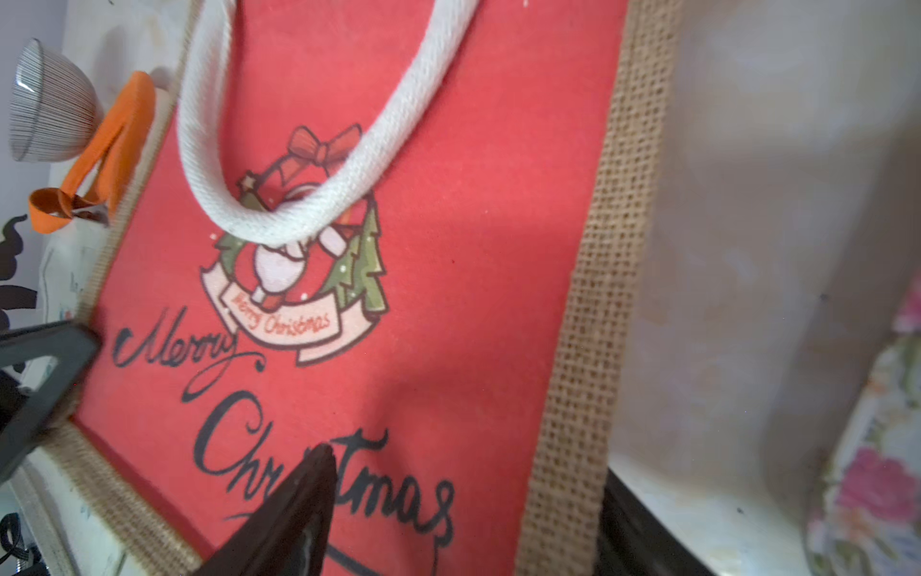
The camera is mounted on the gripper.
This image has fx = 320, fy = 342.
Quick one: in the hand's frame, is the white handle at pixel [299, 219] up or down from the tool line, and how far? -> 0.050 meters up
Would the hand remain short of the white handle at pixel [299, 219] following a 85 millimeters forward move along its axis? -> nope
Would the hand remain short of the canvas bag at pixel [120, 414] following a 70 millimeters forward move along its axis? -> nope
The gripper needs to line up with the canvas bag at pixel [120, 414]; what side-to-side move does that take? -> 0.167 meters left
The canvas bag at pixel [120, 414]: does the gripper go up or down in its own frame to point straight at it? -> down
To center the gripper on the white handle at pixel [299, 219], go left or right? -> left
